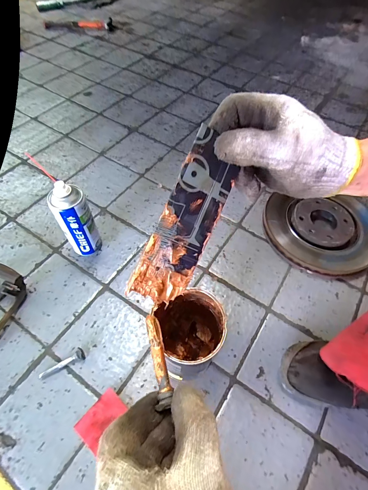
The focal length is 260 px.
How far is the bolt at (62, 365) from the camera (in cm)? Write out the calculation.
Edge pixels: (41, 379), (83, 350)
Actual span across the line of sight ≈ 9.1 cm
Span in pixels = sqrt((83 - 41)^2 + (379 - 350)^2) = 51 px
Distance from the camera = focal length * actual span / span in pixels = 260 * 9.1 / 51 = 46.4 cm
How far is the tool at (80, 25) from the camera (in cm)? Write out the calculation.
Edge pixels: (43, 24), (113, 24)
Actual span across the line of sight ≈ 34.6 cm
Span in pixels = 113 - 43 = 70 px
Distance from the camera = focal length * actual span / span in pixels = 260 * 34.6 / 70 = 128.5 cm
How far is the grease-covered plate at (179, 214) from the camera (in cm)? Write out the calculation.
Edge pixels: (217, 132), (143, 295)
Actual span across the line of sight ≈ 16.7 cm
Span in pixels = sqrt((217 - 143)^2 + (295 - 132)^2) = 179 px
Distance from the camera = focal length * actual span / span in pixels = 260 * 16.7 / 179 = 24.3 cm
